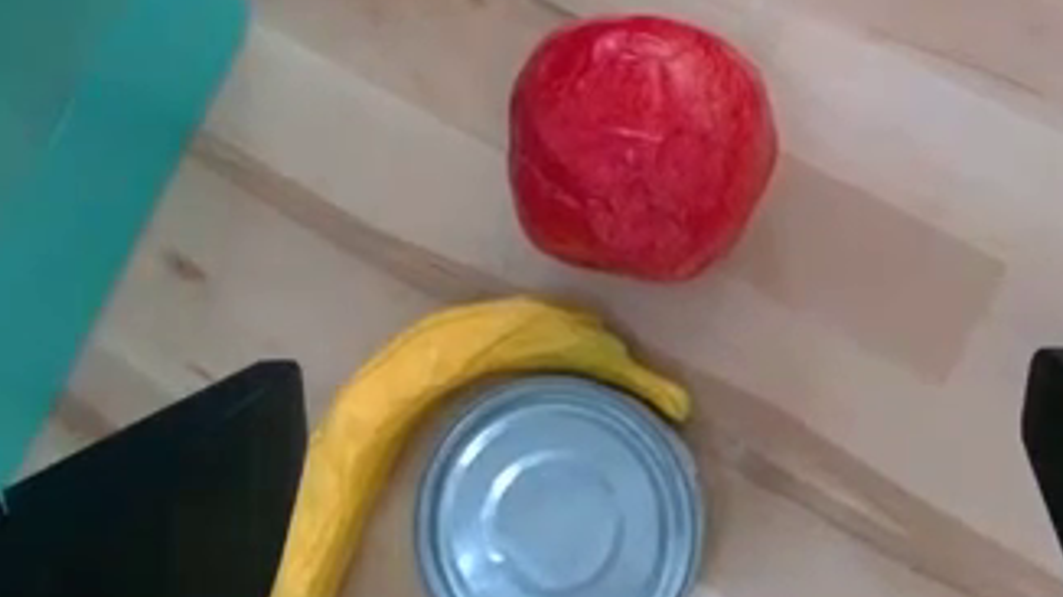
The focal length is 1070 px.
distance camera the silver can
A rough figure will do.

around 310 millimetres

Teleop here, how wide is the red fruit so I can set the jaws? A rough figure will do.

around 74 millimetres

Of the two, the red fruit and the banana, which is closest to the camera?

the red fruit

